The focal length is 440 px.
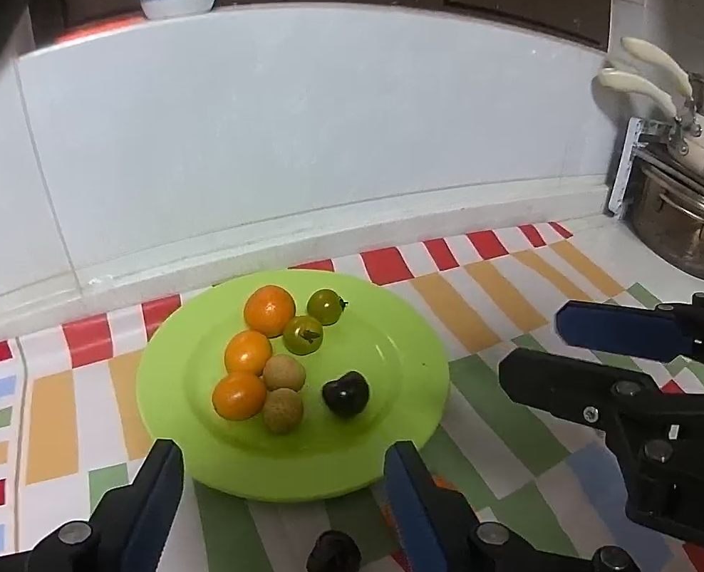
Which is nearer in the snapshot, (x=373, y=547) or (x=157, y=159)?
(x=373, y=547)

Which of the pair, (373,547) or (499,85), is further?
(499,85)

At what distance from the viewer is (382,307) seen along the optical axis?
14.04 inches

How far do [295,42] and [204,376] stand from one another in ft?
0.879

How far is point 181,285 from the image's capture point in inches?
13.94

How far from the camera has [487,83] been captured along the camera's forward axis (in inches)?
16.27

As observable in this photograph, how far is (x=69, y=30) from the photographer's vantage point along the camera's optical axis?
0.846 feet

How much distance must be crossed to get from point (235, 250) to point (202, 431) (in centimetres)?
17.5

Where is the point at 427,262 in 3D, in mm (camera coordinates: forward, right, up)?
(441, 77, 25)

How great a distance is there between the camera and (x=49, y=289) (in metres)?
0.306

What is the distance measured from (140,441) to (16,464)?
0.331ft

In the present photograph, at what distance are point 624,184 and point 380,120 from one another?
0.437 meters

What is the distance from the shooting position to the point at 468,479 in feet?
0.812

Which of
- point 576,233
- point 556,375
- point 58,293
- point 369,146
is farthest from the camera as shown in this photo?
point 576,233

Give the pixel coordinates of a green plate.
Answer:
(375, 450)

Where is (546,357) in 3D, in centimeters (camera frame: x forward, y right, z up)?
(12.9, 6.3, -2.1)

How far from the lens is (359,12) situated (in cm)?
31.5

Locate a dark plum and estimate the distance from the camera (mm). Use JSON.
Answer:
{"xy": [345, 393], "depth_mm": 267}

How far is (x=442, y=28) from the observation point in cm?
35.6
